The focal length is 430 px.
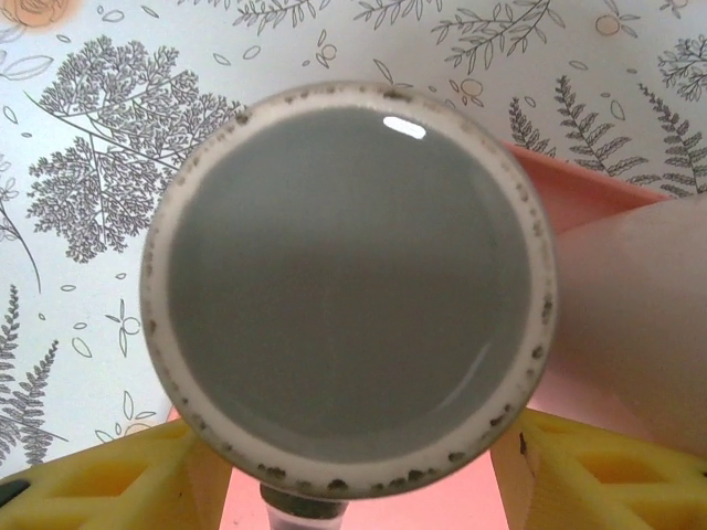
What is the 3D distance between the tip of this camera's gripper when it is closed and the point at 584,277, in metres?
0.061

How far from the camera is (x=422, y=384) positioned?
57 mm

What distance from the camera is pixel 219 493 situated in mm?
86

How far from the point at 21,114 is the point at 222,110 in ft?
0.271

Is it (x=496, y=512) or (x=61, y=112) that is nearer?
(x=496, y=512)

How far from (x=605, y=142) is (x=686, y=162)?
0.097ft

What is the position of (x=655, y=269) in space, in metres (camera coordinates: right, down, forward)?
(0.057, 0.001, 0.081)

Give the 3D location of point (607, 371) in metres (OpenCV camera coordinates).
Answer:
(0.051, 0.022, 0.086)

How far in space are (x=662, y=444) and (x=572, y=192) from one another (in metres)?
0.099

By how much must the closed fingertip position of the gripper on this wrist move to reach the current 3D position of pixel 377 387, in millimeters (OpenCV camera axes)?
(2, -19, -36)

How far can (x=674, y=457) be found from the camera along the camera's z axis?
0.218 ft

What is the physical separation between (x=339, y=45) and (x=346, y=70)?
0.010 metres

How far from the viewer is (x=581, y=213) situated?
0.502 feet

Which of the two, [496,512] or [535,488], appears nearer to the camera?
[535,488]

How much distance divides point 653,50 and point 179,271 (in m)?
0.188

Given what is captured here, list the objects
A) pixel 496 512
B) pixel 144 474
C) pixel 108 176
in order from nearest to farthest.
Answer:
pixel 144 474, pixel 496 512, pixel 108 176

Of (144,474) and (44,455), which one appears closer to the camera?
(144,474)

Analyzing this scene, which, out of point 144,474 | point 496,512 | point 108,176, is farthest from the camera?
point 108,176

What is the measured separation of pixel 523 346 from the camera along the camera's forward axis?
0.056 m

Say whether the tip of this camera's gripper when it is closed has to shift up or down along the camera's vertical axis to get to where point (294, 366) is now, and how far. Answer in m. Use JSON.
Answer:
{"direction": "up", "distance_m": 0.022}

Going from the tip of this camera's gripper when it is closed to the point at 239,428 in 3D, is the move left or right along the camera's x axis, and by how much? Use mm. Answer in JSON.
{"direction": "left", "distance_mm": 17}

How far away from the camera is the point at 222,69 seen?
0.168 m

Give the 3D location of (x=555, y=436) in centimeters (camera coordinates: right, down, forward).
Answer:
(3.5, 3.0, 7.5)

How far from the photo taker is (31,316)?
0.539 ft

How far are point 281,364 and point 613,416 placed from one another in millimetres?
71

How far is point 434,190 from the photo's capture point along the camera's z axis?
0.058 m

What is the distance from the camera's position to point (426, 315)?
0.189 ft
